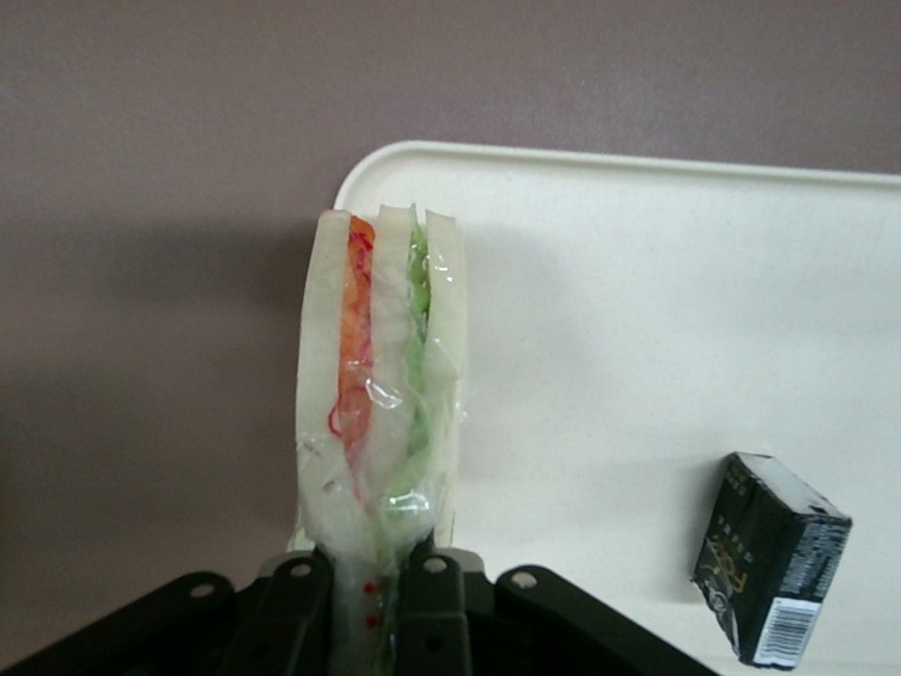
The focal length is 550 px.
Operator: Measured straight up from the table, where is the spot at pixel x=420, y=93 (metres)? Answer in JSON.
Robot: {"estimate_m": 0.000}
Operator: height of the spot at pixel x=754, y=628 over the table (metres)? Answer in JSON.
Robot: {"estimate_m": 0.057}
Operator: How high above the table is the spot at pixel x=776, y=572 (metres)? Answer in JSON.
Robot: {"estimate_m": 0.057}
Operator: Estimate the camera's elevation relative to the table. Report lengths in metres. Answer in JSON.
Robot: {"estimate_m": 0.242}
